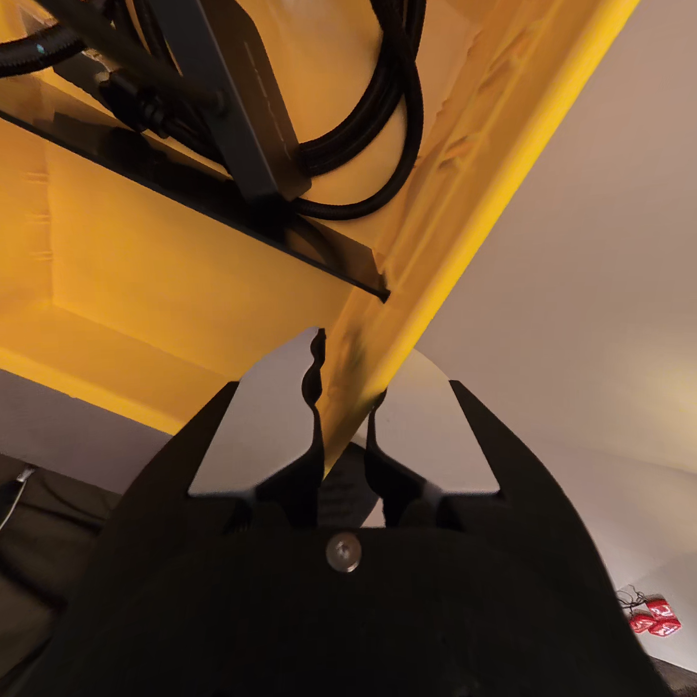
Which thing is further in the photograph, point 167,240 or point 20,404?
point 20,404

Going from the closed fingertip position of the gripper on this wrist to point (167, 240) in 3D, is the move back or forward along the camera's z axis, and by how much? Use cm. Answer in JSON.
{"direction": "forward", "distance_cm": 3.1}

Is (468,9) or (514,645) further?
(468,9)

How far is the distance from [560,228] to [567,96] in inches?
4.45

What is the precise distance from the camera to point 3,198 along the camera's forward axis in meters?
0.155

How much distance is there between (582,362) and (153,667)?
0.768 ft

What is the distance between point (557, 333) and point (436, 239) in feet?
0.456

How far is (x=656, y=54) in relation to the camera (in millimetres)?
122

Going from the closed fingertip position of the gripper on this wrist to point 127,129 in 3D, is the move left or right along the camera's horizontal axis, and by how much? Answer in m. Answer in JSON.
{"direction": "left", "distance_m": 0.106}

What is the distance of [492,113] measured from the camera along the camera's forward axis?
84 millimetres

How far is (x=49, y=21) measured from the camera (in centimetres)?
13.4

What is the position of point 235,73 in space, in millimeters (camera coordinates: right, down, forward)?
(-38, -92, 98)

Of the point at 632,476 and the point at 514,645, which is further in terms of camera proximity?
the point at 632,476

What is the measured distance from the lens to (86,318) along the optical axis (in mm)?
206

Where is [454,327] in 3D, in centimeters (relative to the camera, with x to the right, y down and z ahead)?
(6.7, -1.3, 18.6)

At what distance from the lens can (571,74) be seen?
6.1 centimetres

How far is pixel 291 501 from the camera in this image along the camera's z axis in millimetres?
72

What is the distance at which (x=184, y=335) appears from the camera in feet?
0.676

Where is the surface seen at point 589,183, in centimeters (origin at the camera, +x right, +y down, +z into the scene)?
(11.9, -8.2, 14.4)

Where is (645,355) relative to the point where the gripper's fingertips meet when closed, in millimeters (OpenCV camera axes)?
(186, 11, 37)

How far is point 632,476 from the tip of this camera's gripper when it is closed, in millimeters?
261

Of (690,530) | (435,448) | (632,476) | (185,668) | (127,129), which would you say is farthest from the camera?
(690,530)

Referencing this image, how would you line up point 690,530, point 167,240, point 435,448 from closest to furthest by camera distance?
point 435,448
point 167,240
point 690,530

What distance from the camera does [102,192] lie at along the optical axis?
0.168 m

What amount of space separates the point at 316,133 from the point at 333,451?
150mm

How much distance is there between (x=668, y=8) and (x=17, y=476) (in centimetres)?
61.0

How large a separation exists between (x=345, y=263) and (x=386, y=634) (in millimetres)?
112
